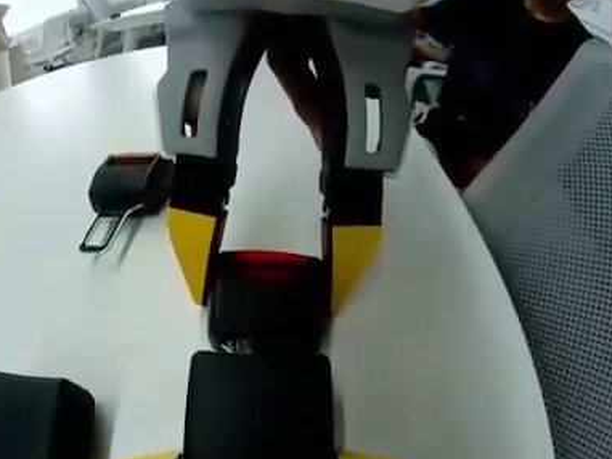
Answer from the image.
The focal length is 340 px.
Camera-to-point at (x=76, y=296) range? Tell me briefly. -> Approximately 15.3 centimetres.
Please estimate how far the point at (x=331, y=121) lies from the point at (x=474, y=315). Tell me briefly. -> Around 13.0 centimetres, point to point.
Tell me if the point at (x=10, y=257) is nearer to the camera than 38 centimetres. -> Yep
